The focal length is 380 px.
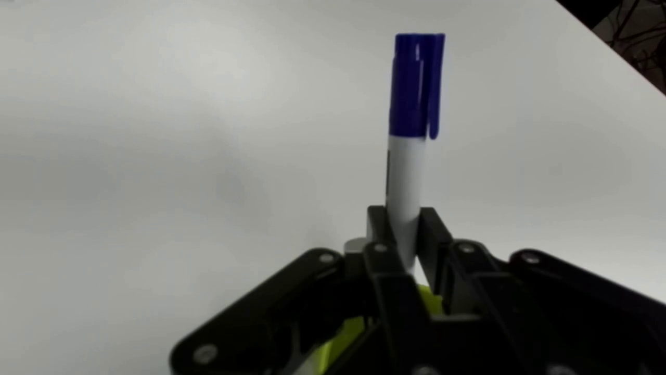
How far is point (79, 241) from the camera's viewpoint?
0.276 metres

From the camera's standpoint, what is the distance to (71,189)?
11.24 inches

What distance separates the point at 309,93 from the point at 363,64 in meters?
0.056

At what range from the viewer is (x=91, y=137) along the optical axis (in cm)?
29.8

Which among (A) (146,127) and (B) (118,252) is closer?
(B) (118,252)

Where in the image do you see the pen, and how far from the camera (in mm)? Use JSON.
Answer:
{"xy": [408, 155], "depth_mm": 147}

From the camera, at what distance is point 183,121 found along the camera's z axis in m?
0.307

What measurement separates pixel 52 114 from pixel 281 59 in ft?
0.610

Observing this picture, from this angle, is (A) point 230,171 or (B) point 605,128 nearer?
(A) point 230,171

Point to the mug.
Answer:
(343, 336)

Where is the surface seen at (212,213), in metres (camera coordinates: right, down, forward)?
(-0.093, 0.018, 0.289)

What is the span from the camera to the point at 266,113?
1.033 ft

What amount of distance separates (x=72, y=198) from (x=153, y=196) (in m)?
0.058

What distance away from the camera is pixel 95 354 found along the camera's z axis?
0.843ft

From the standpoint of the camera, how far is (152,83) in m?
0.314

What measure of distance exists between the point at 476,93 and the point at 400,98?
0.224 meters

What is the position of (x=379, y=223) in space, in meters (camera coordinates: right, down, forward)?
(0.018, 0.013, 0.151)

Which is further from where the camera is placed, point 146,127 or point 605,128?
point 605,128

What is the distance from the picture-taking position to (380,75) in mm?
333
